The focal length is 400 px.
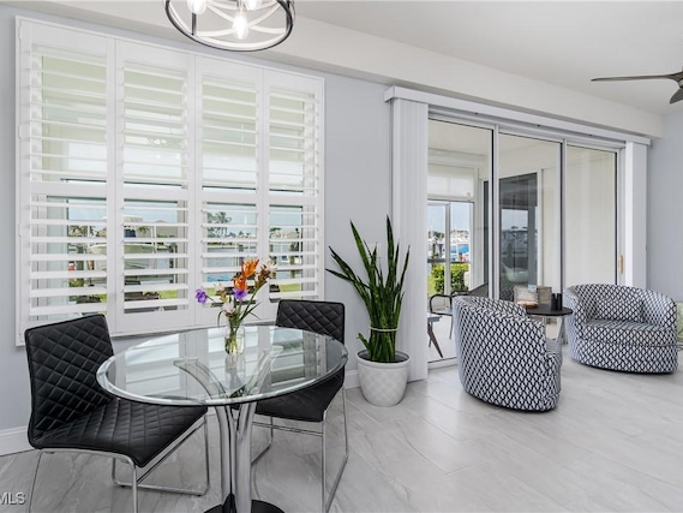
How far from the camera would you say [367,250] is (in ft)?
11.5

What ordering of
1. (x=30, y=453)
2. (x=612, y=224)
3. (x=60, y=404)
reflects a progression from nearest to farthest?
1. (x=60, y=404)
2. (x=30, y=453)
3. (x=612, y=224)

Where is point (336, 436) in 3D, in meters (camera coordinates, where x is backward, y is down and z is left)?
(-2.59, 1.16, 0.03)

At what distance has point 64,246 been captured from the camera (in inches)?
97.7

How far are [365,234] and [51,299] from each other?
7.68 feet

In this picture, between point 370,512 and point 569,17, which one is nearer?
point 370,512

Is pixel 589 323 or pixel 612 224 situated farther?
pixel 612 224

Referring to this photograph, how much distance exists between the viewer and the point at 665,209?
5.55 metres

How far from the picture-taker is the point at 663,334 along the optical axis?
3753 millimetres

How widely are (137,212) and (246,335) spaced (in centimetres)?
118

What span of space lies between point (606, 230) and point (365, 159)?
382 cm

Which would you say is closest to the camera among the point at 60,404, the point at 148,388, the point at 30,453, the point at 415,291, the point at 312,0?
the point at 148,388

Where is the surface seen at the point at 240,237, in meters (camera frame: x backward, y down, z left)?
(-2.99, -0.14, 0.76)

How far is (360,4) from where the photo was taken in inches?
113

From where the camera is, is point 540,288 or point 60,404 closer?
point 60,404

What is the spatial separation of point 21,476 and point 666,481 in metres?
3.42

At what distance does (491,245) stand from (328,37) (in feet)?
8.62

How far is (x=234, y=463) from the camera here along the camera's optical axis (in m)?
1.65

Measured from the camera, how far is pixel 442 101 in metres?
3.74

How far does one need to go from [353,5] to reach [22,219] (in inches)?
102

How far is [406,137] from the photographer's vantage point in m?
3.58

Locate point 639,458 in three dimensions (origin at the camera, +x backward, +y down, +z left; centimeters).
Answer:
(-238, 116, -171)

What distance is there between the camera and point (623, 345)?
3856 millimetres
